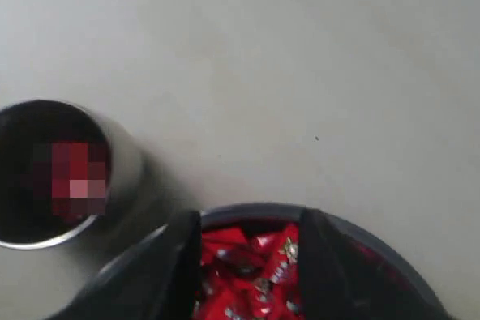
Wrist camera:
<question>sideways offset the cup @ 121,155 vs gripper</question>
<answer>The off-center distance of the cup @ 121,155 from the gripper centerline is 61 mm to the left.</answer>
